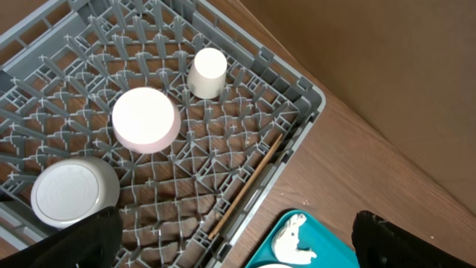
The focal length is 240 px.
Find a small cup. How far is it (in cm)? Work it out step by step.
Pixel: (207, 74)
Opposite edges: (191, 67), (225, 79)
Span in pixels = √((225 − 191)² + (79 − 67)²) = 36 px
Actual span ≈ 6.4 cm
Depth = focal length × actual span / span in pixels = 240 × 6.4 / 36 = 42.7 cm
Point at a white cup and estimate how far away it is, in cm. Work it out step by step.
Pixel: (146, 114)
Opposite edges: (146, 87), (146, 152)
Span in pixels = 152 − 87 = 65 px
Actual span ≈ 11.1 cm
Depth = focal length × actual span / span in pixels = 240 × 11.1 / 65 = 41.0 cm
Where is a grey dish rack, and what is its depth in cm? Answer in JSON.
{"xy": [121, 45], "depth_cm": 47.9}
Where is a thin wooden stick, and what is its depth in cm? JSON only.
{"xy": [273, 148], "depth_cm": 50.8}
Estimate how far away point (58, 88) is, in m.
0.459
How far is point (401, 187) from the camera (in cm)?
58.1
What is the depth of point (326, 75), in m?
0.576
